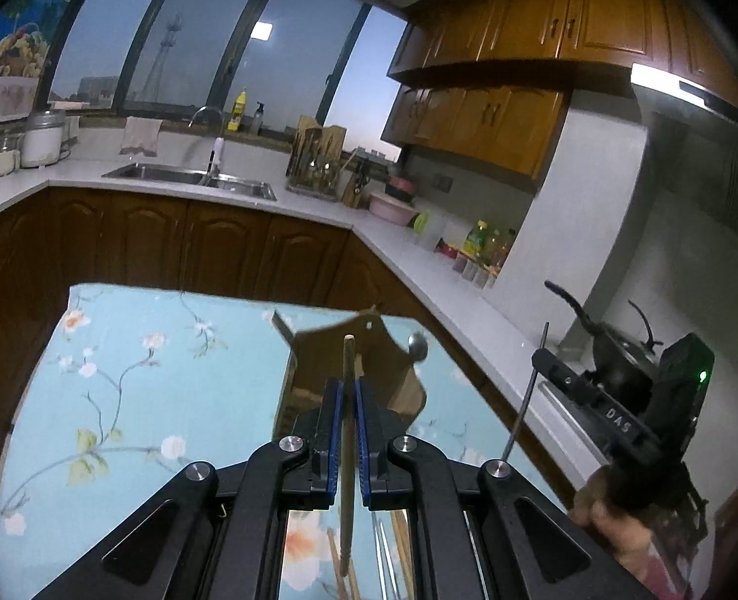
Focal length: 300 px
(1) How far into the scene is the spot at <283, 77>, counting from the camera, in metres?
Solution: Roughly 1.43 m
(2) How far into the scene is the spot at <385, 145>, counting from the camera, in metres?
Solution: Roughly 1.89 m
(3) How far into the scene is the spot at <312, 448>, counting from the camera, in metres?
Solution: Roughly 0.07 m
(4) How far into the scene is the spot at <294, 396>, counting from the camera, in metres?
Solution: Roughly 0.27 m
